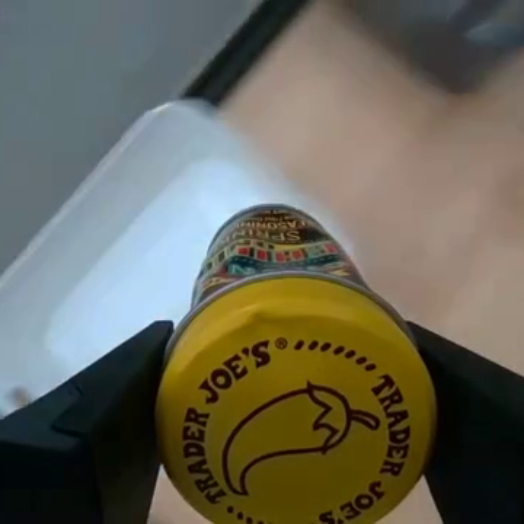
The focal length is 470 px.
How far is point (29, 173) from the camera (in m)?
1.247
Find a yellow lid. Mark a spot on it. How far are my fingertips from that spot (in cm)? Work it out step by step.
Where the fingertips would meet: at (284, 349), depth ≈ 11.0 cm
Yellow lid: at (297, 398), depth ≈ 7.5 cm
Forward = object depth − fingertip depth = 7.5 − 11.0 = -3.5 cm
Right of the fingertips ≈ -0.1 cm
Down from the fingertips ≈ 0.2 cm
Distance = √(forward² + right² + down²) = √((-3.5)² + (-0.1)² + 0.2²) = 3.5 cm
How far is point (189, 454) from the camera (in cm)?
7.8
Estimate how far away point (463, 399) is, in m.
0.075
